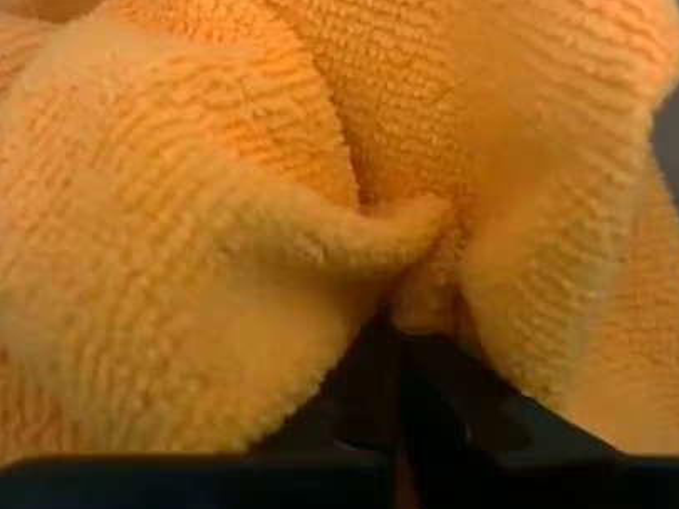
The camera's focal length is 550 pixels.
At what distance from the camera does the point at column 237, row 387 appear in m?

0.072m.

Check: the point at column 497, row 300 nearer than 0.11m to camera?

Yes.

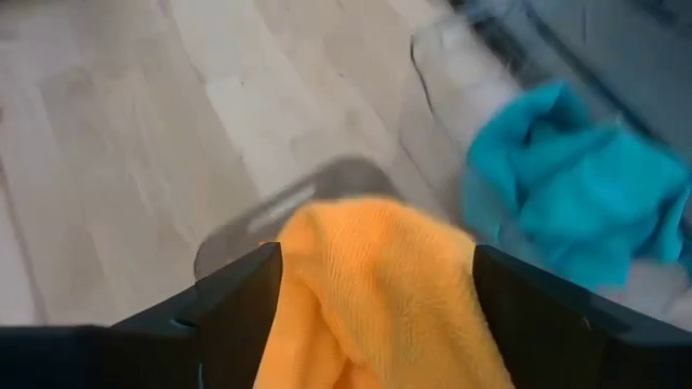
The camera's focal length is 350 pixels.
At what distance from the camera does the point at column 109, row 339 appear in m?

0.038m.

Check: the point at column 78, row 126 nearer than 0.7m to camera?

Yes.

